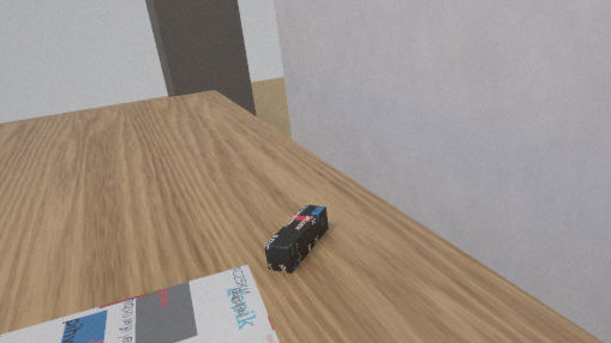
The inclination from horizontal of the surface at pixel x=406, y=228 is 0 deg.
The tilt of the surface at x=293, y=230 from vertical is 89 deg.
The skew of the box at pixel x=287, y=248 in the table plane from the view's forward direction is 29 deg.
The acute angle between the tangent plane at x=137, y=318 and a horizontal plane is 0 deg.
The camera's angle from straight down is 69 deg.
